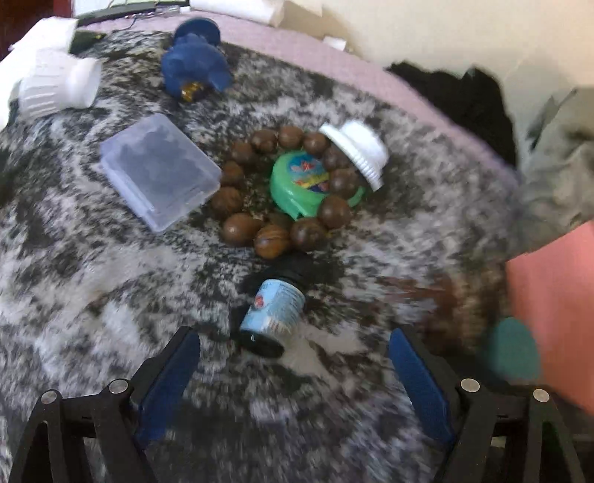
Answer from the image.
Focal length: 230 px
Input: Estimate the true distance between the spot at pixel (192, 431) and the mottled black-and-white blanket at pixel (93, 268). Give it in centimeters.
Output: 10.3 cm
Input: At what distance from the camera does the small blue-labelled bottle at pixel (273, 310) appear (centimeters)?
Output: The camera is 11.6 cm from the small blue-labelled bottle at pixel (273, 310).
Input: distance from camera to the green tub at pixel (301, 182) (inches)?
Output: Depth: 5.8 in.
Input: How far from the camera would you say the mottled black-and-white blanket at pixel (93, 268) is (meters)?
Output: That's 0.106 m.
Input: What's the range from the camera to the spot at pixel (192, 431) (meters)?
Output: It's about 0.092 m away.
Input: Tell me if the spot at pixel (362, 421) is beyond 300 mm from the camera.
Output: No
